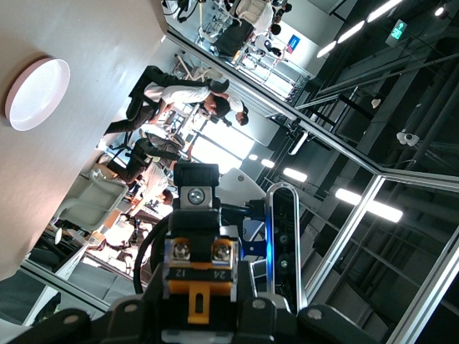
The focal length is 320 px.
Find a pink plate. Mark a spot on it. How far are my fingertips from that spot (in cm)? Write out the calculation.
Where the fingertips would meet: pixel (204, 279), depth ≈ 16.4 cm
Pink plate: pixel (36, 93), depth ≈ 70.8 cm
Forward = object depth − fingertip depth = 70.8 − 16.4 = 54.4 cm
Right of the fingertips ≈ -40.5 cm
Down from the fingertips ≈ -20.2 cm
Distance = √(forward² + right² + down²) = √(54.4² + (-40.5)² + (-20.2)²) = 70.8 cm
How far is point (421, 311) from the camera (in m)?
0.852
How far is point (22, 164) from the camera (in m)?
0.870
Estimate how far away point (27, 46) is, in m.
0.615
